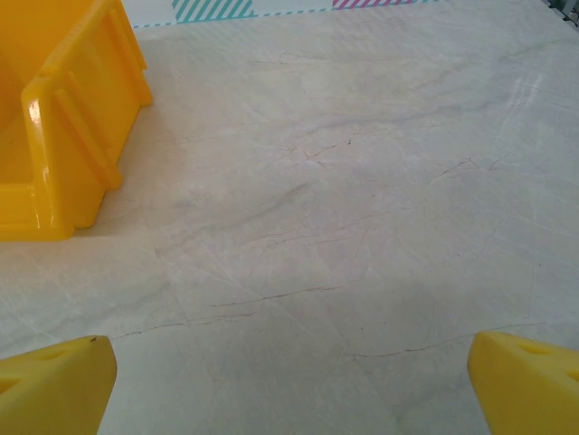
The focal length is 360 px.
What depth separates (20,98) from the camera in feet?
0.916

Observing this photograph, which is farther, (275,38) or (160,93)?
(275,38)

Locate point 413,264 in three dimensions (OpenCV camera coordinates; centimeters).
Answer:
(6.4, 2.2, 17.5)

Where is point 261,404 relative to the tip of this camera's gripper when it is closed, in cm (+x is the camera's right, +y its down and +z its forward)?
(-1.1, 3.9, 4.9)

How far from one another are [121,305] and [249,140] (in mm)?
132

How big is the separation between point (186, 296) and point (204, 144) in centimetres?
11.4

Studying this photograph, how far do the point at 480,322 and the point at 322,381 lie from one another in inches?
2.93

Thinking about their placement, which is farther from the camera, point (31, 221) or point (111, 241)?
point (111, 241)

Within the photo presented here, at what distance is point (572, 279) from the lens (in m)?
0.164

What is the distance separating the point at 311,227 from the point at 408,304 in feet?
0.207

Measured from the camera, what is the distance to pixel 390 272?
17.4cm

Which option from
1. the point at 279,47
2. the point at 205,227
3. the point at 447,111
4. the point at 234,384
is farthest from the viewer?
the point at 279,47

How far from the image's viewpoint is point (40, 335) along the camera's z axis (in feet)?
0.546

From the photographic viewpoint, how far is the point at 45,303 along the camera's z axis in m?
0.177

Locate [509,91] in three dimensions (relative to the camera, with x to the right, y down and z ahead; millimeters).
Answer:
(164, -92, 257)

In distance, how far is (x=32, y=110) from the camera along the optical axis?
0.520 feet

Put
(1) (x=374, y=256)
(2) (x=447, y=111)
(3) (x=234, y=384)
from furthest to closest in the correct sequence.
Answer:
(2) (x=447, y=111)
(1) (x=374, y=256)
(3) (x=234, y=384)

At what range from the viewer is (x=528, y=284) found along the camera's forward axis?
16.4cm

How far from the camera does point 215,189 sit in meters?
0.217

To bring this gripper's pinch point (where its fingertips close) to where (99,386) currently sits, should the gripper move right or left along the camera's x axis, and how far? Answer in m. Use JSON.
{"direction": "left", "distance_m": 0.047}

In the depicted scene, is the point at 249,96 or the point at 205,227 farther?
the point at 249,96

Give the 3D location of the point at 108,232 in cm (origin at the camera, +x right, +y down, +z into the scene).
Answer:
(-10.1, 0.8, 20.2)

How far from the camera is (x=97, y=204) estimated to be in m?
0.209

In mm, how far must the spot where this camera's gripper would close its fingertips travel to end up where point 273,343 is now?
67

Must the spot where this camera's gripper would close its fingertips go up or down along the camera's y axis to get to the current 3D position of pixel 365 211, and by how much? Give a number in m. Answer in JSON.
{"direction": "up", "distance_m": 0.039}

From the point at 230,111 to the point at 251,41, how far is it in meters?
0.112

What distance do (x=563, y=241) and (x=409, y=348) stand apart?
3.97 inches
